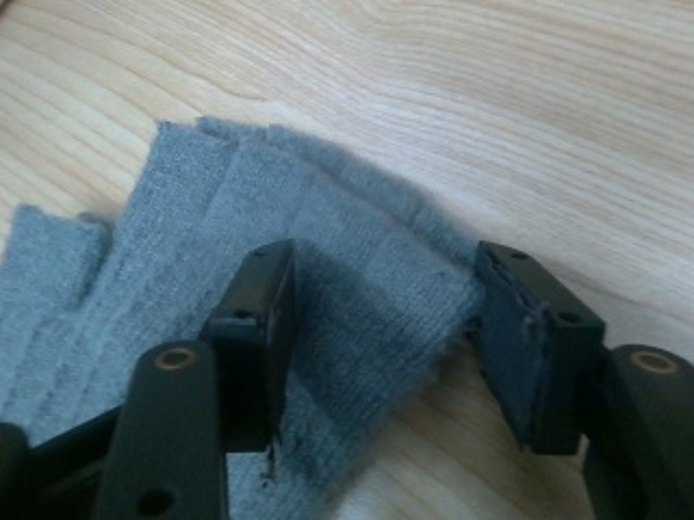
Query: How far off is pixel [608, 354] from pixel [120, 59], in cm? Just the number.
Result: 16.9
Query: Determine whether pixel [608, 354] is positioned farther from the camera than pixel [183, 185]. Reply YES or NO.
Result: NO.
Query: Distance from camera: which is greater, pixel [387, 120] or pixel [120, 59]?
Result: pixel [120, 59]
Query: What's the distance from my viewpoint to pixel [623, 408], in cm? Just the number.
Result: 6.0
Query: So how far away from us is pixel [285, 59] in this picture, in cm? Just the number.
Result: 14.3
Query: depth from camera for pixel [404, 334]
In cm, please. Just the number.
Result: 8.9
